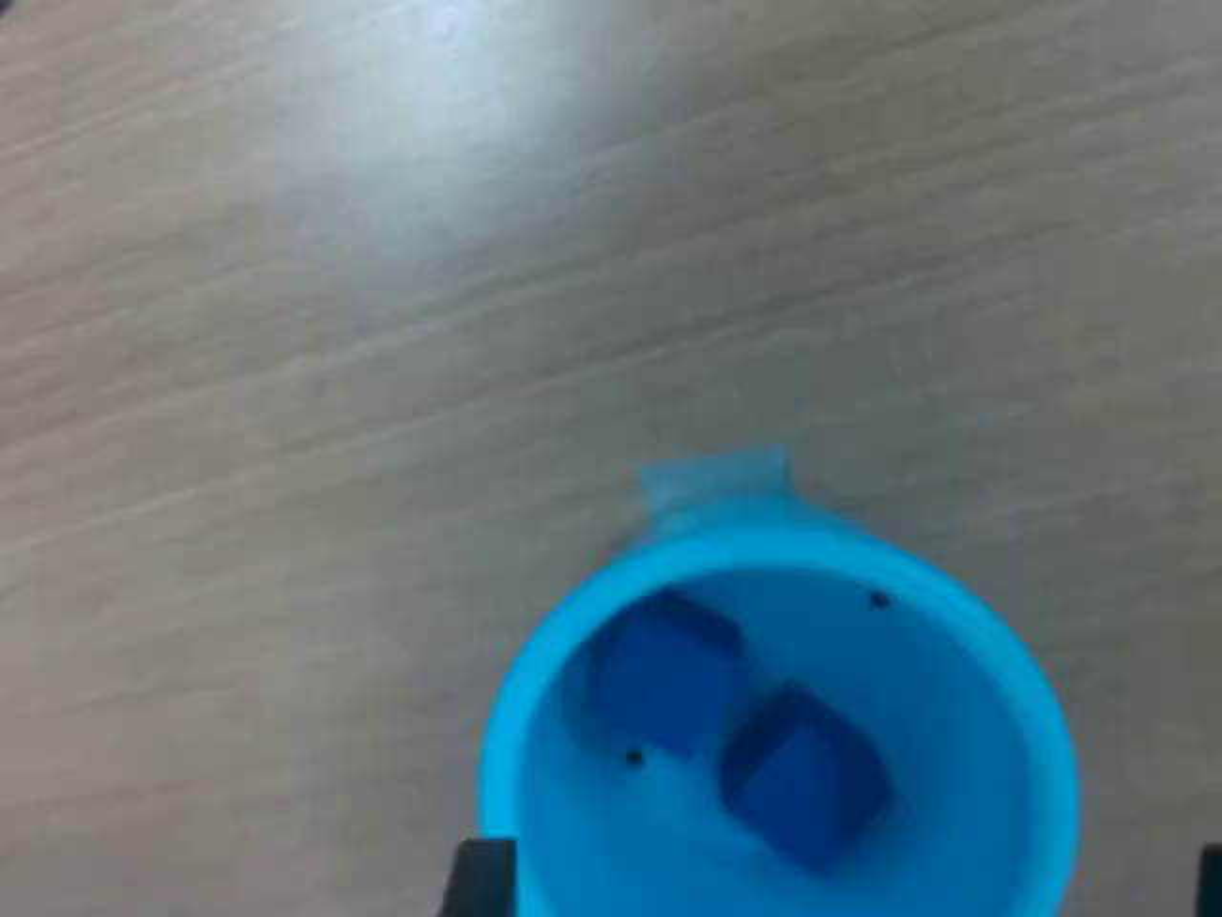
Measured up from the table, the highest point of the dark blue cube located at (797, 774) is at 3cm.
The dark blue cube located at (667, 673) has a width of 3cm.
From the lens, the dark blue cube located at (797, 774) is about 24cm away.
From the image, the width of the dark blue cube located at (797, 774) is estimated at 3cm.
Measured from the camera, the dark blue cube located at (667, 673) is 25cm away.
